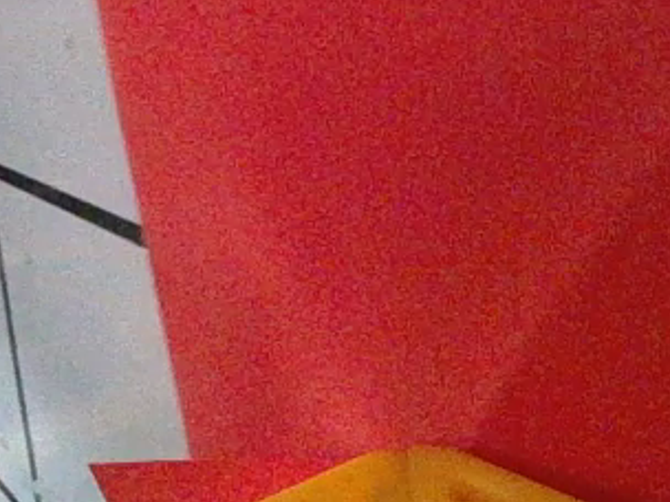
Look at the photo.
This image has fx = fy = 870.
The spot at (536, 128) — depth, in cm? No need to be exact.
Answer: about 8 cm
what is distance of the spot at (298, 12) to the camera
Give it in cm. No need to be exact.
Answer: about 10 cm
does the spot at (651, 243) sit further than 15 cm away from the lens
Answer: nope
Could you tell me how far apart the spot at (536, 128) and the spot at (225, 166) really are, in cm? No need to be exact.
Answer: about 5 cm
